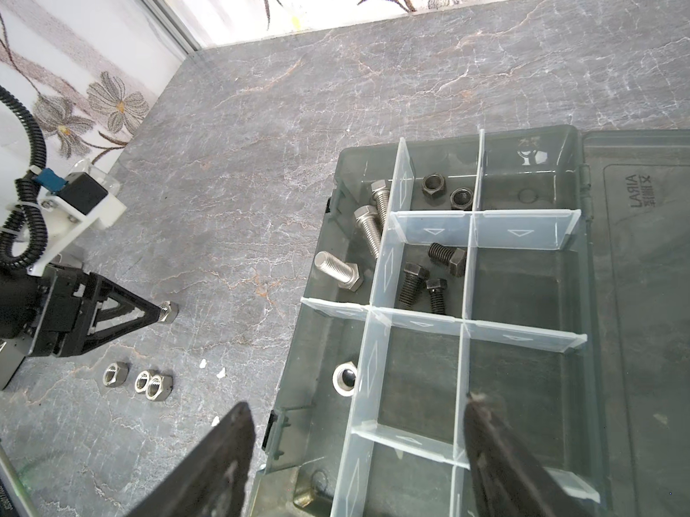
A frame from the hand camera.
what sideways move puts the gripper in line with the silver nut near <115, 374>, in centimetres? Left 27.8 cm.
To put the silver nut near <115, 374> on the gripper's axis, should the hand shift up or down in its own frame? Down.
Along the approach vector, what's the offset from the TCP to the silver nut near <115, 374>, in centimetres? 18.3 cm.
